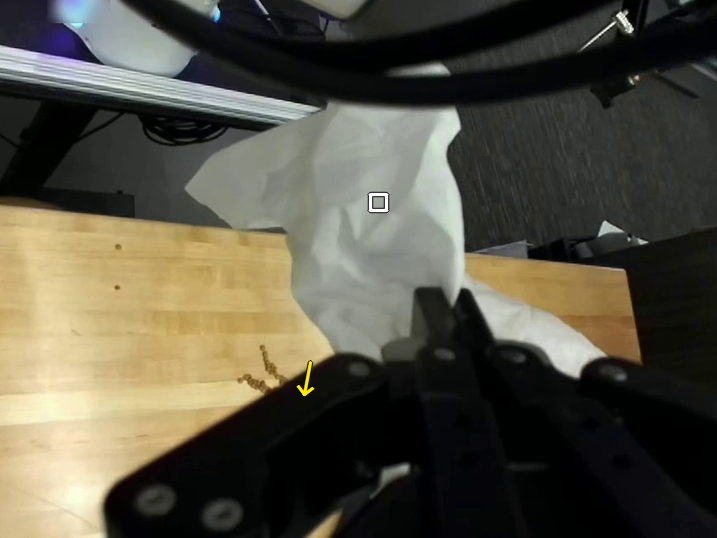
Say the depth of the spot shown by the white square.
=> 17.9 cm from the camera.
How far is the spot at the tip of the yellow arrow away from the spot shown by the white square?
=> I'd say 8.2 cm.
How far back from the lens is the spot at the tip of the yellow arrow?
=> About 11.1 cm.
